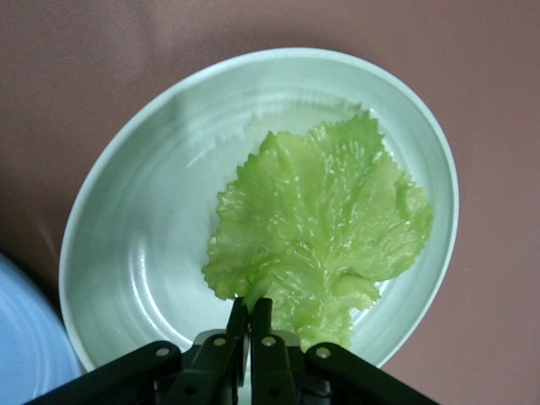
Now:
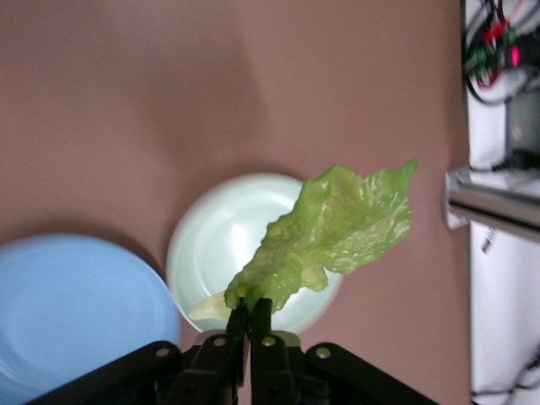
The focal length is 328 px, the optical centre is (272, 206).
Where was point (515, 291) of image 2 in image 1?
out of view
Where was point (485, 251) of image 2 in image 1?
out of view
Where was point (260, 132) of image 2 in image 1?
out of view
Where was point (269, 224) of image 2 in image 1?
moved
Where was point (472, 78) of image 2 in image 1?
out of view
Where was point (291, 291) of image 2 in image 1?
moved
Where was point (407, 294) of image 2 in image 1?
[497, 337]
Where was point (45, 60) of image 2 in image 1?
out of view
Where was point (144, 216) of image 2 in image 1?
[25, 146]
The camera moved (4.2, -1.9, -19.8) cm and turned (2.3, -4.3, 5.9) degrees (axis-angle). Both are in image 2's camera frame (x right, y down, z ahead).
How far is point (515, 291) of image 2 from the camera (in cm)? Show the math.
In image 1: out of view, so can't triangulate
Estimated depth: about 54.7 cm
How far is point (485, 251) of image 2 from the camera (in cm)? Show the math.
In image 1: out of view, so can't triangulate
Estimated depth: about 50.0 cm
